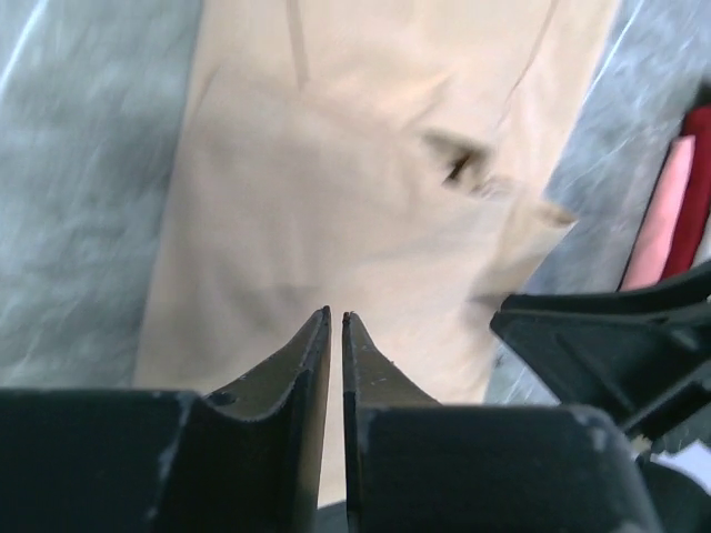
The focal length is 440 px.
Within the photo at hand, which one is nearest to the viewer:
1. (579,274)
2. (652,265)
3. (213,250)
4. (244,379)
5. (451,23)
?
(244,379)

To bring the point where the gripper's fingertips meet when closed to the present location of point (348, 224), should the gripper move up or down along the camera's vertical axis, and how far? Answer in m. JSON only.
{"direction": "up", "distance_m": 0.039}

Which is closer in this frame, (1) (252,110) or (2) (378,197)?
(1) (252,110)

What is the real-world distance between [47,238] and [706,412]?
0.881ft

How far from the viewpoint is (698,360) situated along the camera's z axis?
0.19 meters

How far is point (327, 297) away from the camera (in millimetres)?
213

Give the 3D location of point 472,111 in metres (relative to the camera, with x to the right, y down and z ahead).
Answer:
(0.063, -0.084, 0.230)

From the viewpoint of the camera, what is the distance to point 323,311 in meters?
0.15

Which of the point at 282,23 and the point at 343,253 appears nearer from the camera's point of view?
the point at 282,23

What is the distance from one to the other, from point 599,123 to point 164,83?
0.30 meters

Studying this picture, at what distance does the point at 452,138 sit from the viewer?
0.736 feet

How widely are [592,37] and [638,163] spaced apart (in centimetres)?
15.5

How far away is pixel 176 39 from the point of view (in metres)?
0.14

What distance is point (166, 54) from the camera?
0.14m

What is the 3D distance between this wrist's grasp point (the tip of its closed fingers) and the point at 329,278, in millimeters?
62

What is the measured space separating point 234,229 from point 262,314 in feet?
0.14

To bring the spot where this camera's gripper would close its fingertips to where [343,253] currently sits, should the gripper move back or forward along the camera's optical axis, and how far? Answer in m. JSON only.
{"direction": "forward", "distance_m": 0.061}

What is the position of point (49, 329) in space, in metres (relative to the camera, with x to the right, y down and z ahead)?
(-0.102, 0.020, 0.144)

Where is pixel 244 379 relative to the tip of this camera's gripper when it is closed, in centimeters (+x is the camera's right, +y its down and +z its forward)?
(-1.6, 0.4, -6.3)

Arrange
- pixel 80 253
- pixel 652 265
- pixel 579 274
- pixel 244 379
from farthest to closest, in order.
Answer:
pixel 652 265 > pixel 579 274 > pixel 80 253 > pixel 244 379

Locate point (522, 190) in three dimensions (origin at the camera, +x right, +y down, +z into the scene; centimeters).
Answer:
(10.6, -5.0, 27.2)

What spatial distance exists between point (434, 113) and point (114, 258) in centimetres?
15.7

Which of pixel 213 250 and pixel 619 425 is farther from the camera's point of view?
pixel 619 425

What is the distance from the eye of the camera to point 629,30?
0.30 metres

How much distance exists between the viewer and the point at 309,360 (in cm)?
9.8

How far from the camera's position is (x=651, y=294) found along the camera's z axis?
238 mm

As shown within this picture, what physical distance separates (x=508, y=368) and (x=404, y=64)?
259 millimetres
